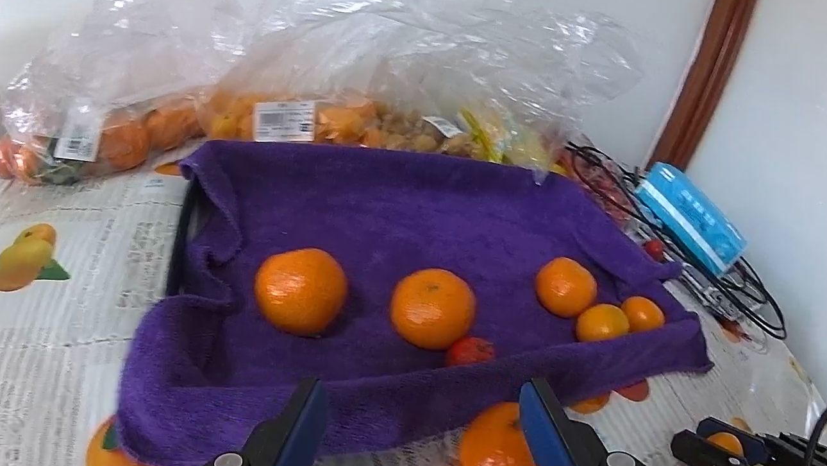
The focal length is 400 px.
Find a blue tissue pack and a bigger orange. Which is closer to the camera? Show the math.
Blue tissue pack: pixel (692, 219), depth ≈ 39.0 cm
Bigger orange: pixel (300, 288), depth ≈ 16.6 cm
Depths: 16.6 < 39.0
Closer: bigger orange
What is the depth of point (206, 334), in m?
0.160
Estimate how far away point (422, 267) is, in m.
0.253
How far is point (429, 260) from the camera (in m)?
0.260
